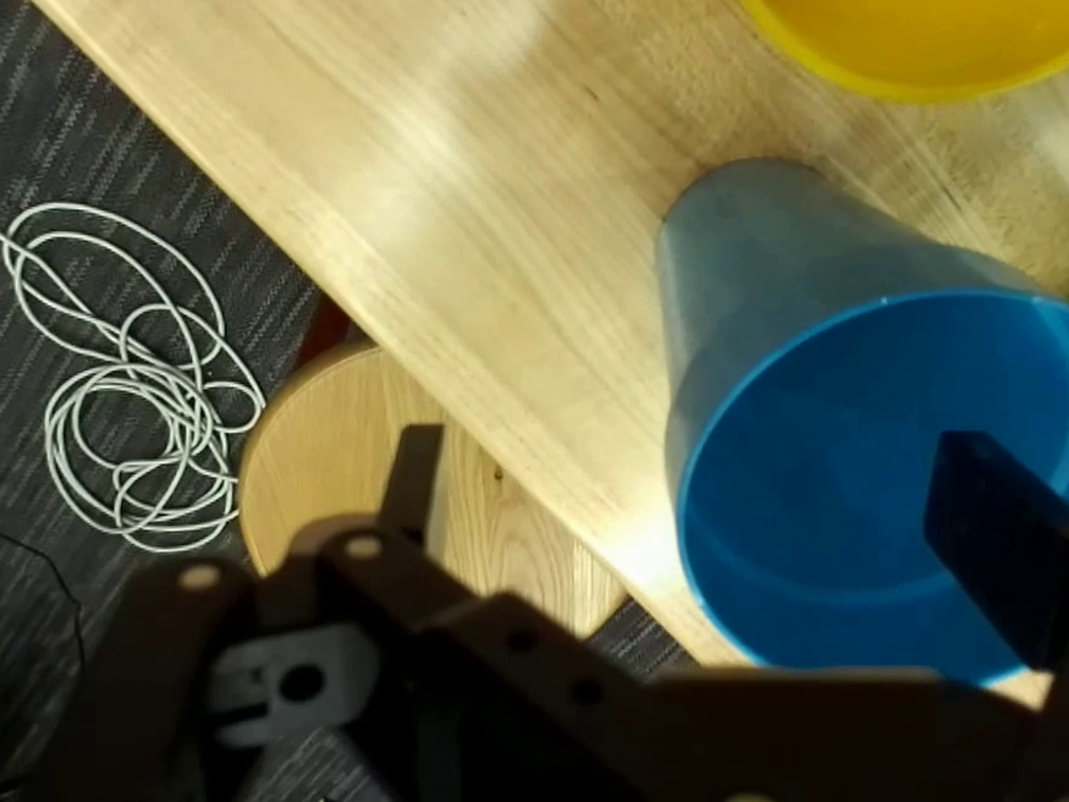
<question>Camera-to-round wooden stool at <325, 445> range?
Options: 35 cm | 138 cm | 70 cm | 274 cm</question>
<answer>70 cm</answer>
